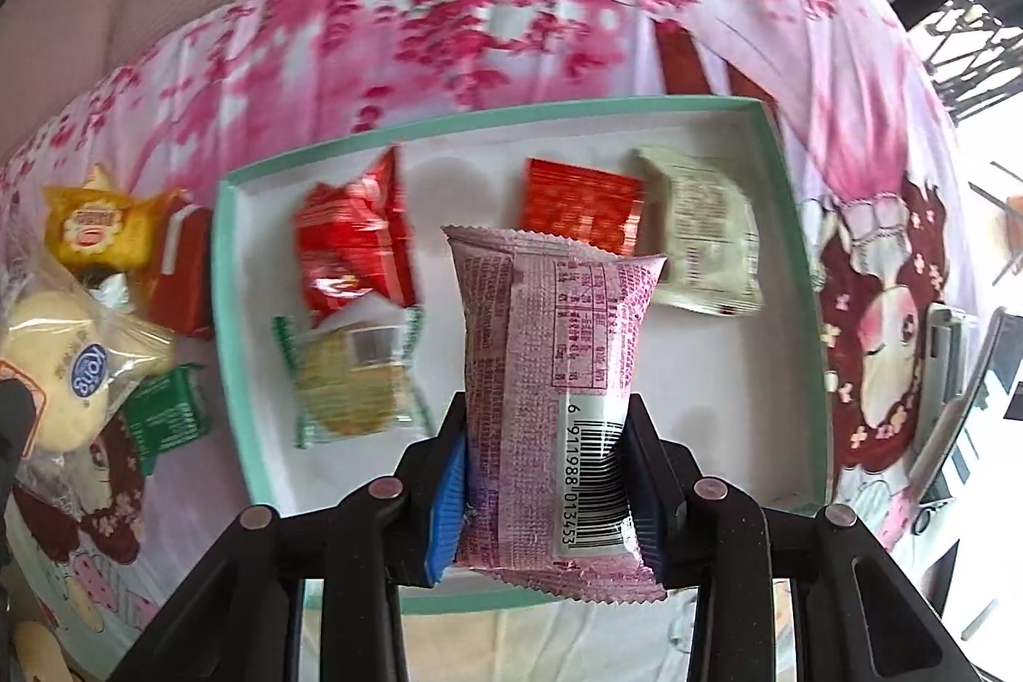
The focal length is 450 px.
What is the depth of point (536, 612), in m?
0.204
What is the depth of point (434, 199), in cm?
21.9
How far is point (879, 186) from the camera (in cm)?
24.5
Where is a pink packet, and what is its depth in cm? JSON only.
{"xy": [552, 308], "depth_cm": 10.0}
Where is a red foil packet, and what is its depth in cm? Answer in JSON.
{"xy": [580, 204], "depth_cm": 21.6}
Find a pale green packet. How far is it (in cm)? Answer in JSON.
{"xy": [705, 220], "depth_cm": 21.0}
